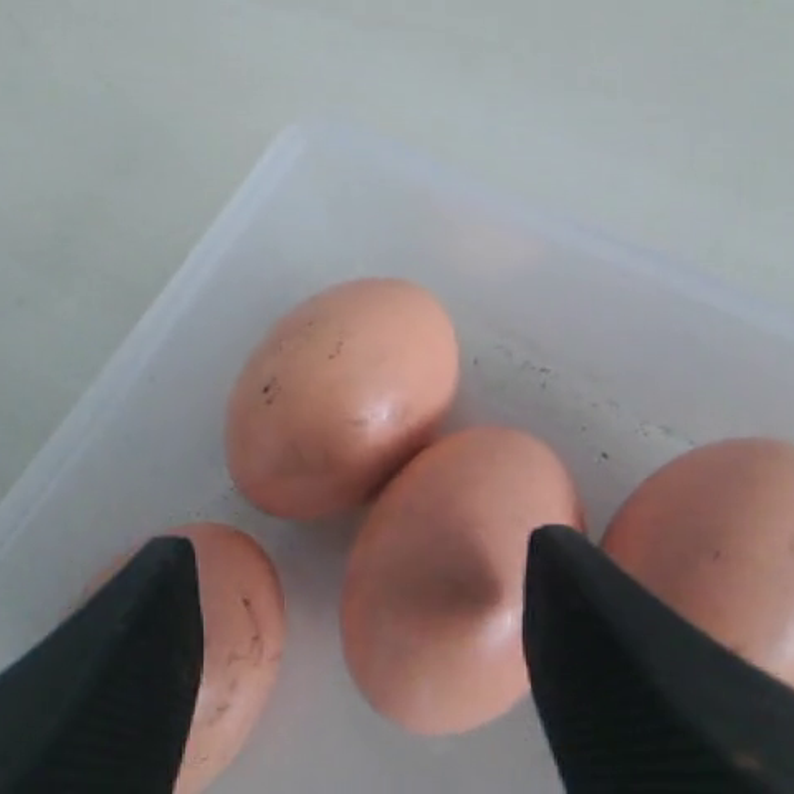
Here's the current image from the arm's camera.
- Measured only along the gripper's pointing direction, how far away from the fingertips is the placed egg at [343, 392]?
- 4.2 cm.
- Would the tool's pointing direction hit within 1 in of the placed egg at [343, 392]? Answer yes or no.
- Yes.
